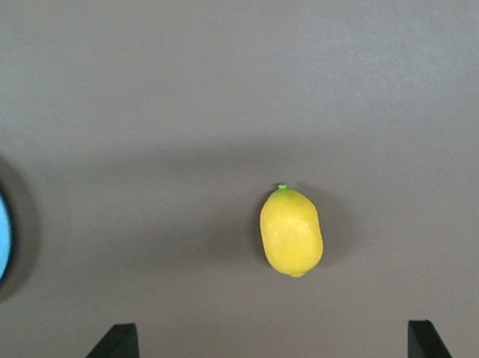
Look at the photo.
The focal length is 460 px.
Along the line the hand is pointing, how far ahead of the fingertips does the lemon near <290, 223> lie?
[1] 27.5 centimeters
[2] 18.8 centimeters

1

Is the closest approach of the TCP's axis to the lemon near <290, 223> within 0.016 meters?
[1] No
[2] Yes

1

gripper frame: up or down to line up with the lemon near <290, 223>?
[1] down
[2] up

1

